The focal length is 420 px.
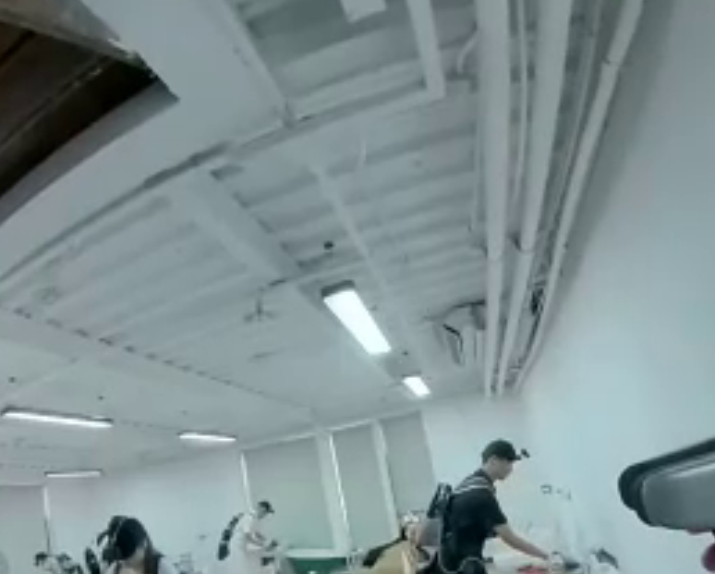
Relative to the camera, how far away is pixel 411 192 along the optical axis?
2.186 m

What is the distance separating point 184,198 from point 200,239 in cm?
59.9

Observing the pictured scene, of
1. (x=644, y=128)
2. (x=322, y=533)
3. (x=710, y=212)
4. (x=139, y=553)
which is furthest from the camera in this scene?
(x=322, y=533)

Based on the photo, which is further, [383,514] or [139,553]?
[383,514]

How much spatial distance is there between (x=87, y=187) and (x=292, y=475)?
13.964 feet

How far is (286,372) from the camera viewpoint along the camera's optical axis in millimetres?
4335

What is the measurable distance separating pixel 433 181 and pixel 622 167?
865 mm

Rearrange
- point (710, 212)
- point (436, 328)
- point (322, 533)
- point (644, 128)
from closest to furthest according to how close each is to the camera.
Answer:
1. point (710, 212)
2. point (644, 128)
3. point (436, 328)
4. point (322, 533)

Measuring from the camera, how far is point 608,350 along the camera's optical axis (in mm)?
2117

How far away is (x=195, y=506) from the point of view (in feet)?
14.795

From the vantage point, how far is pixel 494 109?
1.292m

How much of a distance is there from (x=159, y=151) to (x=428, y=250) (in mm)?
1743

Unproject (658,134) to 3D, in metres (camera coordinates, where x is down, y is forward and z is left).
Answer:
(-0.581, 1.291, -0.994)

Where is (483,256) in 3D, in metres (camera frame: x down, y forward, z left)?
(-0.227, 2.843, -0.843)

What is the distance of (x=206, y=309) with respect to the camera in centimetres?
283.0

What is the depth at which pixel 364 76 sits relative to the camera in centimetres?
140.4

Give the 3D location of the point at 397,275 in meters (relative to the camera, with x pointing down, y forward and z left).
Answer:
(-0.080, 2.918, -0.273)

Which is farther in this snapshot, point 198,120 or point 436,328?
point 436,328

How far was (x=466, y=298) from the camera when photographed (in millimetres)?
3411

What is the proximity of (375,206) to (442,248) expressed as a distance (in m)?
0.652

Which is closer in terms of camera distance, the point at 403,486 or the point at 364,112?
the point at 364,112

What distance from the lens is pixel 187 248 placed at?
223.0 cm

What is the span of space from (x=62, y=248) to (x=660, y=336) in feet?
8.057
